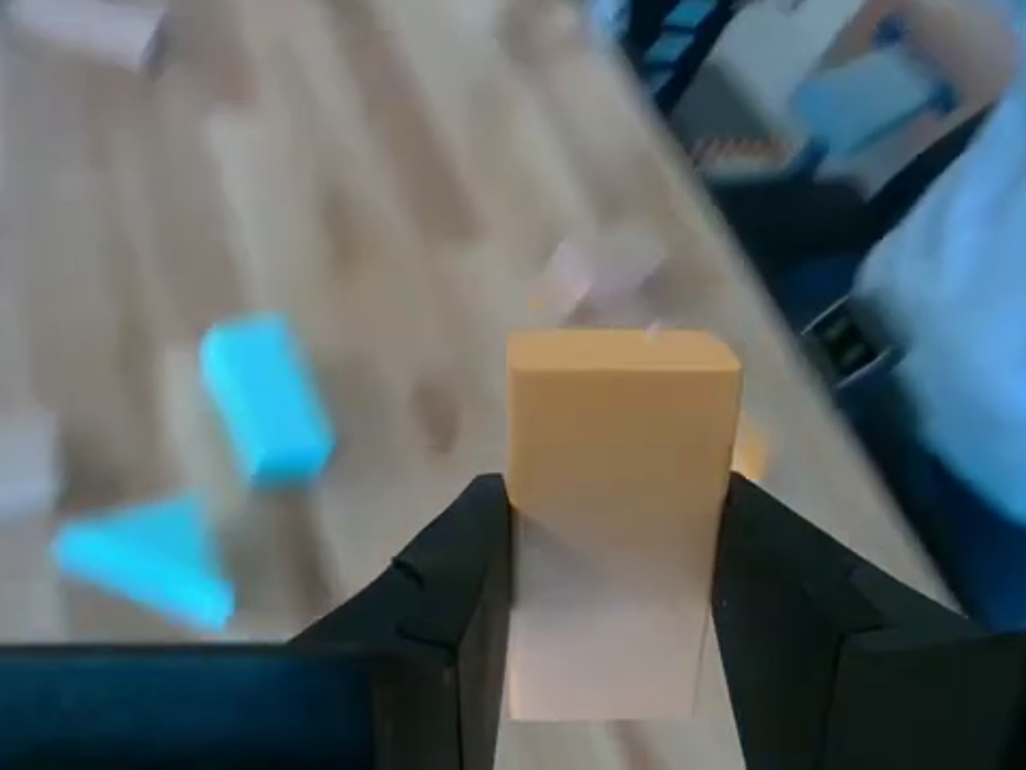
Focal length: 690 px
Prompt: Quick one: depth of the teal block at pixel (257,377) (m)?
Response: 0.266 meters

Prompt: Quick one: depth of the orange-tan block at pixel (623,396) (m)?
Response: 0.089 meters

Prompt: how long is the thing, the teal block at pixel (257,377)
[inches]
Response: 2.7 inches

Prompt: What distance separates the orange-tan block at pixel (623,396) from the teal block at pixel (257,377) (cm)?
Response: 21.5 centimeters

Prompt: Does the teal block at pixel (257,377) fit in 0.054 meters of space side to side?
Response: Yes

